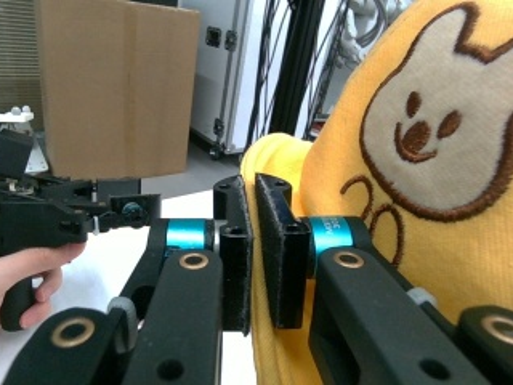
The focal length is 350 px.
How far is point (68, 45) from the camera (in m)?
1.429
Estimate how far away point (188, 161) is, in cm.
218.5
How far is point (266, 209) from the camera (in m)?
0.093
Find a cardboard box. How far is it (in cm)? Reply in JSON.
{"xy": [117, 45], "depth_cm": 154.0}
